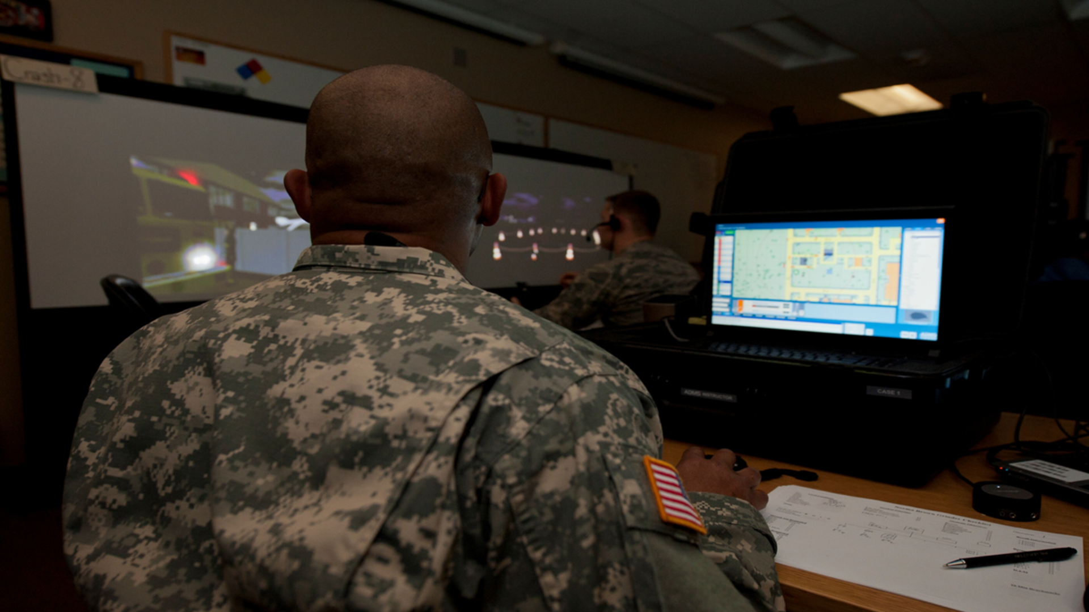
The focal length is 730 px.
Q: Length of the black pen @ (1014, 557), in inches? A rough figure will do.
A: About 5 in.
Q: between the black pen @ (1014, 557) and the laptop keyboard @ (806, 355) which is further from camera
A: The laptop keyboard is the farther one.
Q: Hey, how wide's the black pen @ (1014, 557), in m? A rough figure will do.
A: Around 0.01 m, I'd say.
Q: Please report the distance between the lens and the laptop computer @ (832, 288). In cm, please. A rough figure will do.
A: Maybe 116 cm.
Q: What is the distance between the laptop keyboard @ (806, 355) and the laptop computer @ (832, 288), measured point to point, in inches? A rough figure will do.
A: Around 7 in, point to point.
